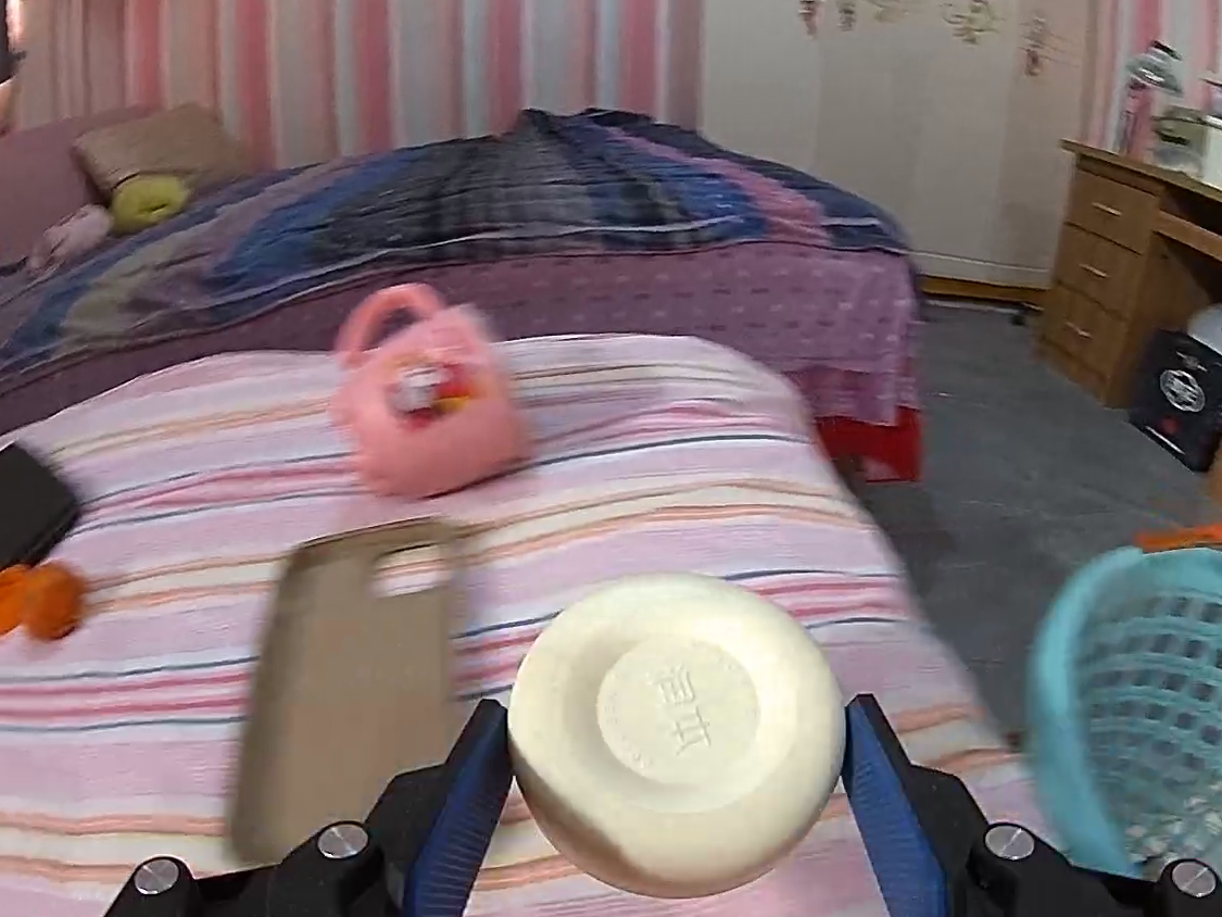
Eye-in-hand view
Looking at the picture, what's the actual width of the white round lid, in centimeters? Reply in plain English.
The real-world width of the white round lid is close to 5.5 centimeters.

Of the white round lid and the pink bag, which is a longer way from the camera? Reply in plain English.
Seen from the camera, of the white round lid and the pink bag the further one is the pink bag.

